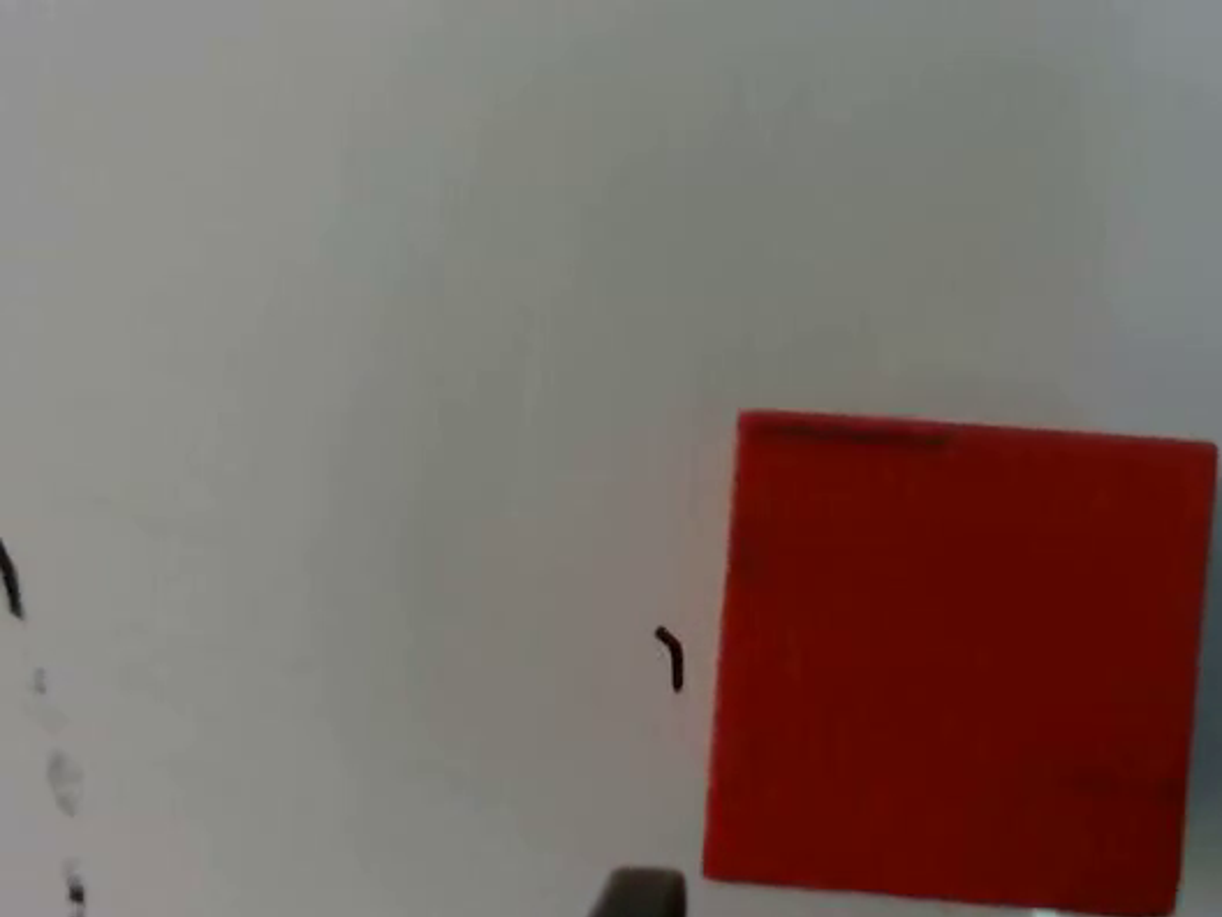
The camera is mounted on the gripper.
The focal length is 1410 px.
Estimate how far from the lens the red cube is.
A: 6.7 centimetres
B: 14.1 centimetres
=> B
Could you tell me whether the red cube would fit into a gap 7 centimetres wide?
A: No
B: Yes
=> B
